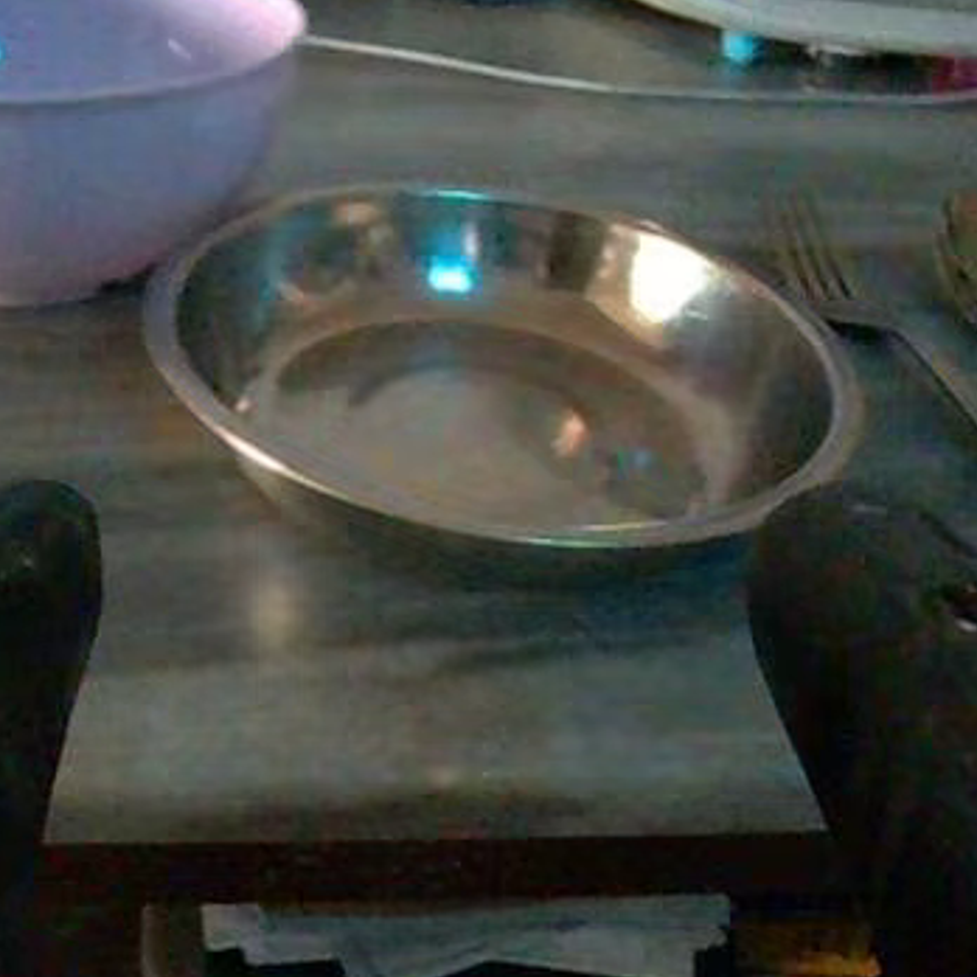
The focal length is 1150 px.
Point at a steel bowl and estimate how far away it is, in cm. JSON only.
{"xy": [503, 383], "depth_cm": 25.9}
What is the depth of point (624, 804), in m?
0.177
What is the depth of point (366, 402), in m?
0.249
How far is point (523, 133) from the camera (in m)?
0.405
